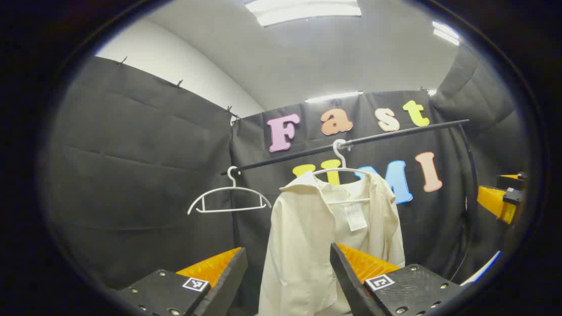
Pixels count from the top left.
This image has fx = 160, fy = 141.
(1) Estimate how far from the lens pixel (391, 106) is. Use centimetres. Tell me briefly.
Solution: From the lens, pixel (391, 106) is about 69.5 cm away.
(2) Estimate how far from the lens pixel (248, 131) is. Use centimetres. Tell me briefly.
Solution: From the lens, pixel (248, 131) is about 94.7 cm away.
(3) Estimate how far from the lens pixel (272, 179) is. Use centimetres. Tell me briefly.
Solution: From the lens, pixel (272, 179) is about 81.0 cm away.
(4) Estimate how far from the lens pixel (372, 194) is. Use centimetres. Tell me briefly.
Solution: From the lens, pixel (372, 194) is about 26.9 cm away.
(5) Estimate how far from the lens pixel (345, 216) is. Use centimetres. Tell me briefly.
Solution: From the lens, pixel (345, 216) is about 26.6 cm away.
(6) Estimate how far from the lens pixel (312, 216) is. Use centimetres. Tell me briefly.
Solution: From the lens, pixel (312, 216) is about 22.6 cm away.
